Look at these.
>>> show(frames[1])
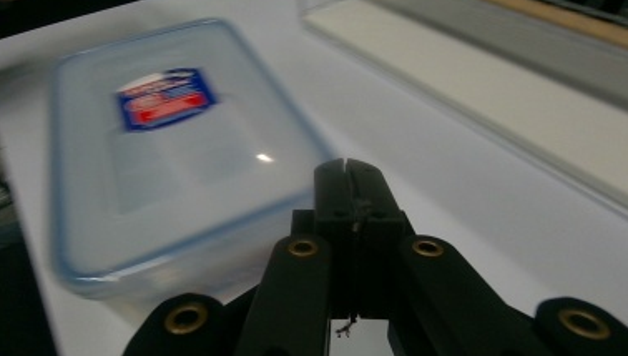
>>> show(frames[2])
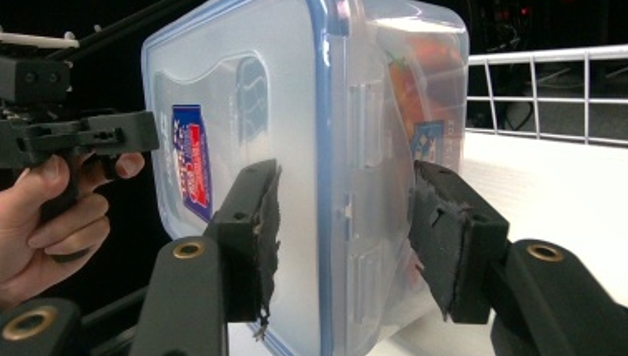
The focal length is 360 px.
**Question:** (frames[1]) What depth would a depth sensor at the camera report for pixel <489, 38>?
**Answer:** Approximately 341 mm

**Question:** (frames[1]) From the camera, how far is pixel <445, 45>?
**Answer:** Approximately 336 mm

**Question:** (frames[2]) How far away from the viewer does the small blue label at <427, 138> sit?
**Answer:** Approximately 122 mm

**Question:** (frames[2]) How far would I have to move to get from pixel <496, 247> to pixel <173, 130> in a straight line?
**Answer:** Approximately 197 mm

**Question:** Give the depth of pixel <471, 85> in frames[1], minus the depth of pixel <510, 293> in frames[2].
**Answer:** 227 mm

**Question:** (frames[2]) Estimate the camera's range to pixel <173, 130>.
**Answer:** Approximately 220 mm

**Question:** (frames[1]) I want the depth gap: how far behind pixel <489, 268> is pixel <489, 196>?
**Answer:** Approximately 32 mm

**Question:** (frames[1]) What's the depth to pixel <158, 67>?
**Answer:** Approximately 227 mm

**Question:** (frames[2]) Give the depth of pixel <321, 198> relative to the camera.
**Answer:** Approximately 87 mm

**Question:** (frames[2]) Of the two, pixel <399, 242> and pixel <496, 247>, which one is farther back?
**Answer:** Pixel <399, 242>

